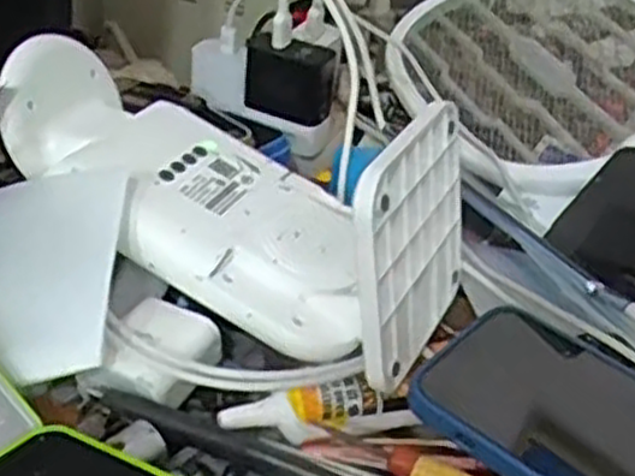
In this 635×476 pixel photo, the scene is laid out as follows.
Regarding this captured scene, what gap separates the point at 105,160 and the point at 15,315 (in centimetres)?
7.7

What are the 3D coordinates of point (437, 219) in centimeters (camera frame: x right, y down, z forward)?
(5.1, -0.8, 37.7)

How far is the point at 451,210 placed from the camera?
389mm

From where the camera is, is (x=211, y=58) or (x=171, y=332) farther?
(x=211, y=58)

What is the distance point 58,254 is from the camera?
35.6cm

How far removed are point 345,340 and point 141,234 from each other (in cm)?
9.5

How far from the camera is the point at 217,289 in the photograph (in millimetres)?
359

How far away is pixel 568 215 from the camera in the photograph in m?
0.479

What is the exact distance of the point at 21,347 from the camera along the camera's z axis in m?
0.339

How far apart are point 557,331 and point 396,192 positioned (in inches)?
4.36

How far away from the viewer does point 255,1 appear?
2.016 ft

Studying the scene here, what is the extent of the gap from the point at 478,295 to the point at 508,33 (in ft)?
0.806

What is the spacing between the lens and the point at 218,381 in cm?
34.1

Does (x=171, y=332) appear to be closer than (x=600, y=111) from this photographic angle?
Yes

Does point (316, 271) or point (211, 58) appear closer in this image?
point (316, 271)

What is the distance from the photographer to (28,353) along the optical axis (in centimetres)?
33.7

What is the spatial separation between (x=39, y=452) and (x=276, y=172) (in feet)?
0.563

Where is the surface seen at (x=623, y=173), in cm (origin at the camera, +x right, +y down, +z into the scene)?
(16.4, -3.4, 47.2)

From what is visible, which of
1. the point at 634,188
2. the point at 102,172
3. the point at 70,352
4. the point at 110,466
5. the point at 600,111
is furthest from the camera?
the point at 600,111

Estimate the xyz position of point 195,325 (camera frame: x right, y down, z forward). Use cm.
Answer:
(-5.1, 3.7, 37.0)

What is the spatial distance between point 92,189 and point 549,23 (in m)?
0.357

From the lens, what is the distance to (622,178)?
1.544ft

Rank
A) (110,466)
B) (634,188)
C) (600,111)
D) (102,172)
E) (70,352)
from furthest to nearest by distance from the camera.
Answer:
(600,111)
(634,188)
(102,172)
(70,352)
(110,466)
